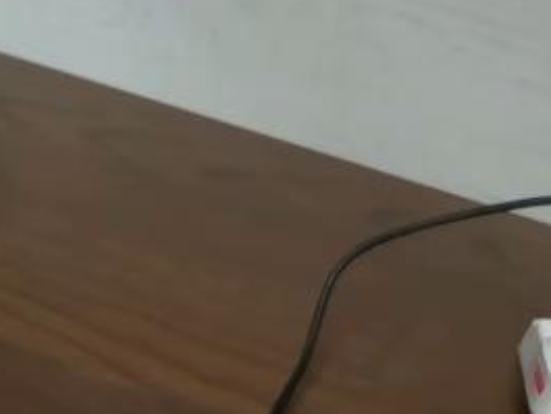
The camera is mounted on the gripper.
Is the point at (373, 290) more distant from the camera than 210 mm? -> yes
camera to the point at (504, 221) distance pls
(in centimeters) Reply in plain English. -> The estimated depth of the point at (504, 221) from the camera is 57.8 cm.
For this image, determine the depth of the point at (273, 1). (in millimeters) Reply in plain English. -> Looking through the camera, the point at (273, 1) is about 587 mm away.
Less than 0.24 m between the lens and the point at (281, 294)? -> no
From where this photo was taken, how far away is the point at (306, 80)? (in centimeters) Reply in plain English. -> The distance between the lens and the point at (306, 80) is 61.1 cm.
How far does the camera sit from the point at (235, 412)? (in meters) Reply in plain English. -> The distance from the camera to the point at (235, 412) is 0.327 m.
